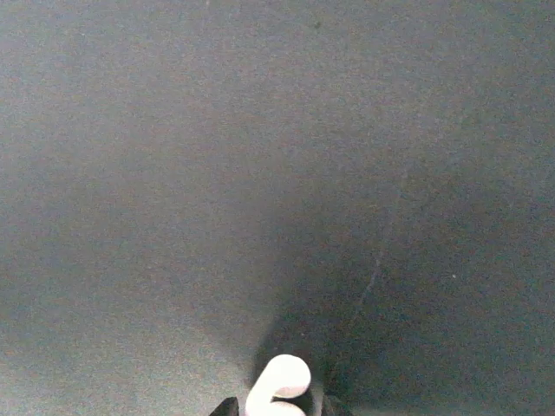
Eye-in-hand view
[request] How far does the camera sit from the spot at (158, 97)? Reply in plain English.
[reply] The spot at (158, 97) has a depth from the camera of 13.2 cm.
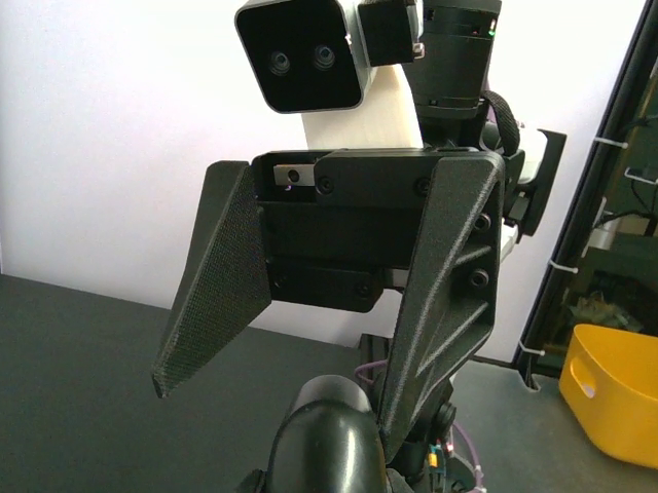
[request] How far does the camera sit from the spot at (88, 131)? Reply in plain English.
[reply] The spot at (88, 131) has a depth from the camera of 75.4 cm.
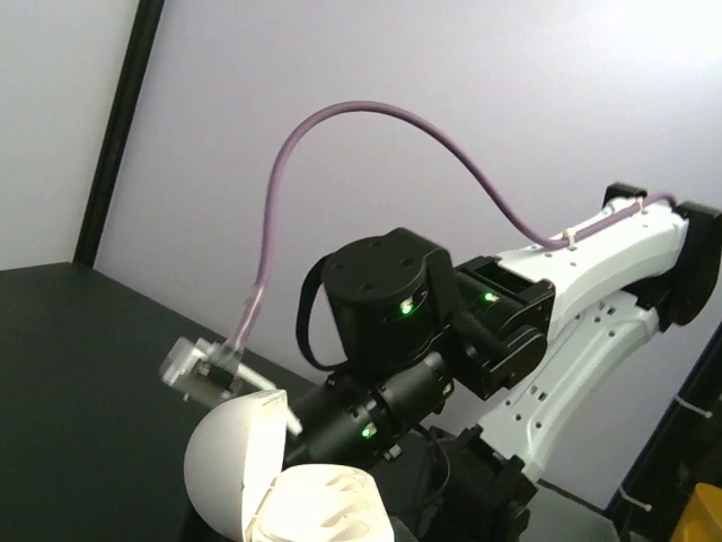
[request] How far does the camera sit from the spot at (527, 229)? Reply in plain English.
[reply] The spot at (527, 229) has a depth from the camera of 39.1 cm.
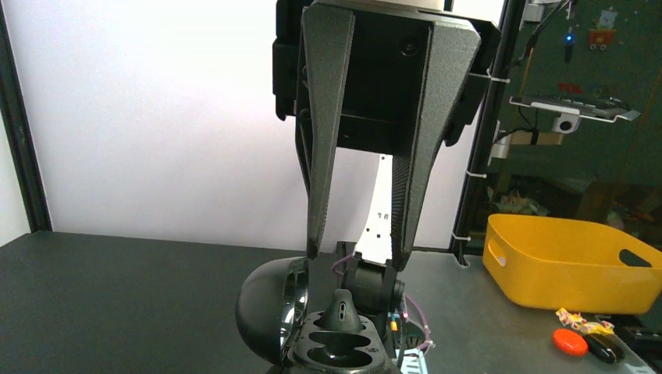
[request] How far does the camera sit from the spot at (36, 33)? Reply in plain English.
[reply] The spot at (36, 33) has a depth from the camera of 68.5 cm.
